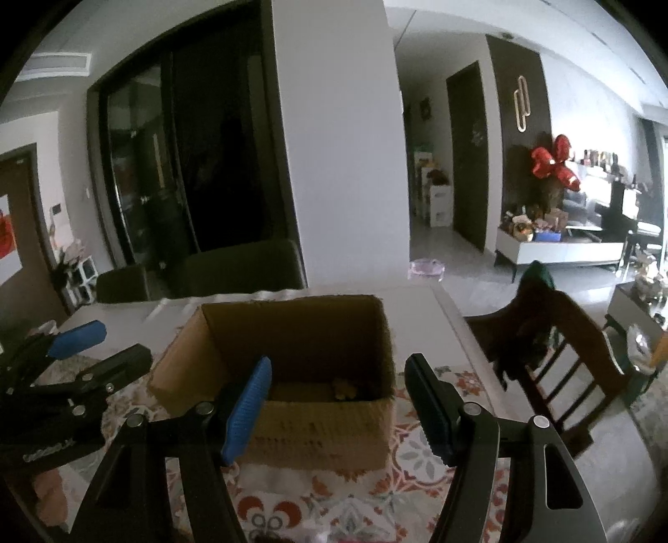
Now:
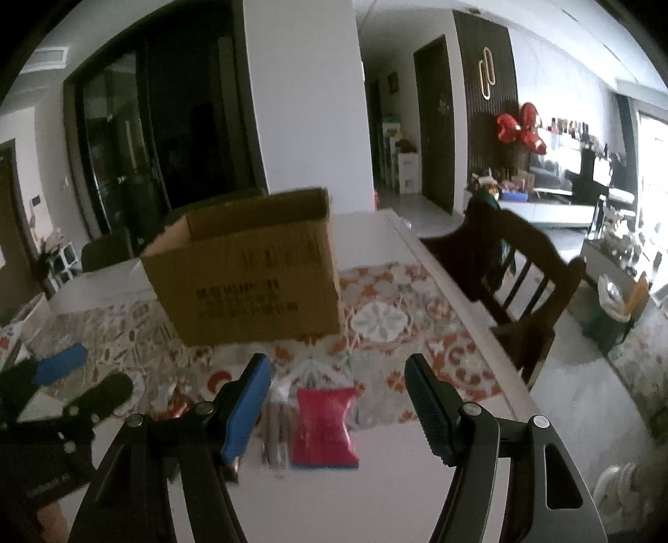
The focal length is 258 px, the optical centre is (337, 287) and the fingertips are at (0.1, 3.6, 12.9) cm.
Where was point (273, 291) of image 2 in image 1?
[316, 445]
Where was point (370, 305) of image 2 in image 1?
[417, 430]
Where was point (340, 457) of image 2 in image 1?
out of view
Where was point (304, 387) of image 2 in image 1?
[343, 528]
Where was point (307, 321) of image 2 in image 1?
[350, 463]
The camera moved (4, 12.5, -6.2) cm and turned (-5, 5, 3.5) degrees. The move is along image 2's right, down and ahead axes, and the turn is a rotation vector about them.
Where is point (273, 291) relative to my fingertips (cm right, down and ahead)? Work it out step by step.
Match in image 1: (316, 445)
Lens distortion: too large to triangulate
Estimated depth ≈ 27.4 cm
Right of the camera ≈ -7.0 cm
Down from the camera ≈ 0.4 cm
From the fingertips = (right, down, depth) - fingertips = (-7.0, 0.4, 27.4) - (0.1, 3.6, 12.9) = (-7.1, -3.2, 14.5) cm
Between the fingers? no
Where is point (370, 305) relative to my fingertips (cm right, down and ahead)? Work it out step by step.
Match in image 1: (417, 430)
Lens distortion: too large to triangulate
Estimated depth ≈ 36.2 cm
Right of the camera = (x - centre x) · depth / focal length = (370 - 337) · 36.2 / 258 = 4.6 cm
Down from the camera = (y - centre y) · depth / focal length = (305 - 287) · 36.2 / 258 = 2.5 cm
From the fingertips = (right, down, depth) - fingertips = (4.6, 2.5, 36.2) - (0.1, 3.6, 12.9) = (4.5, -1.1, 23.3) cm
Between the fingers? no
